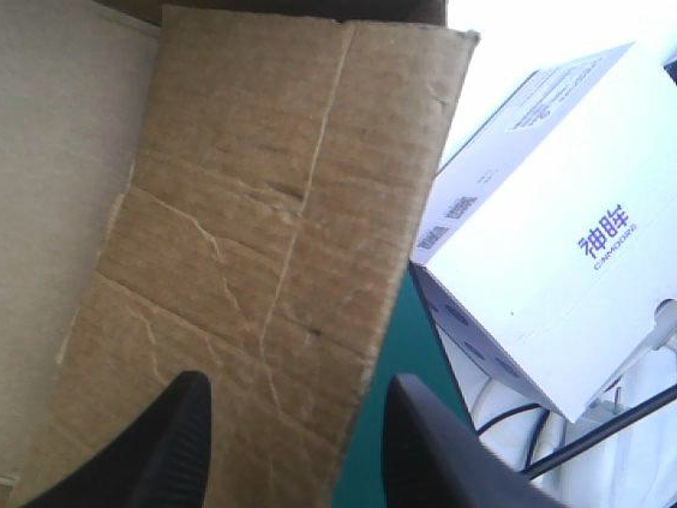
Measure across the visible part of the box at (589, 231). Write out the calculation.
Physical size ≈ 12.1 cm
Opposite edges: (476, 132), (666, 299)
Size in the image = √((666 − 476)² + (299 − 132)²) = 253 px
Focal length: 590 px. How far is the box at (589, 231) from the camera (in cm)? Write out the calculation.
Depth = focal length × physical size / size in the image = 590 × 12.1 / 253 = 28.2 cm
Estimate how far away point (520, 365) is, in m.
0.265
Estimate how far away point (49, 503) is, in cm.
7.3
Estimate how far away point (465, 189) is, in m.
0.279
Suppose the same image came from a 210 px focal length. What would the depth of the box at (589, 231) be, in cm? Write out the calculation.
Depth = focal length × physical size / size in the image = 210 × 12.1 / 253 = 10.0 cm
